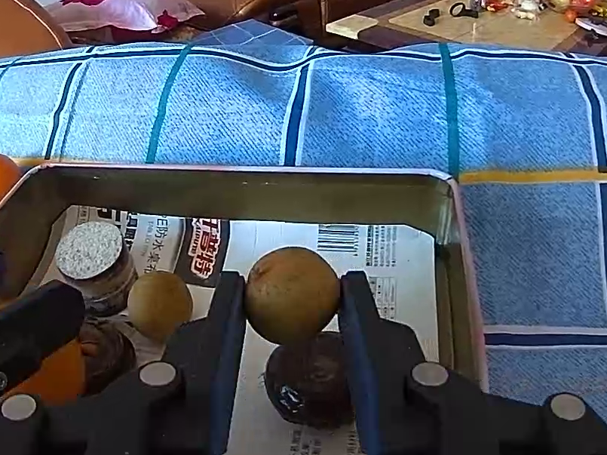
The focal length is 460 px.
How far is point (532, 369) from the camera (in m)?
0.148
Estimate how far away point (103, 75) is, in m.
0.275
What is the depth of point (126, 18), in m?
1.306
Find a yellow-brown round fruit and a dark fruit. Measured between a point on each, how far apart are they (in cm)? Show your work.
Yellow-brown round fruit: at (292, 297), depth ≈ 10.9 cm
Dark fruit: at (305, 376), depth ≈ 13.5 cm
Gap in the image plane ≈ 3.5 cm
Depth gap = 13.5 - 10.9 = 2.6 cm
Straight-line distance = √(gap in the image plane² + depth gap²) = √(3.5² + 2.6²) = 4.4 cm
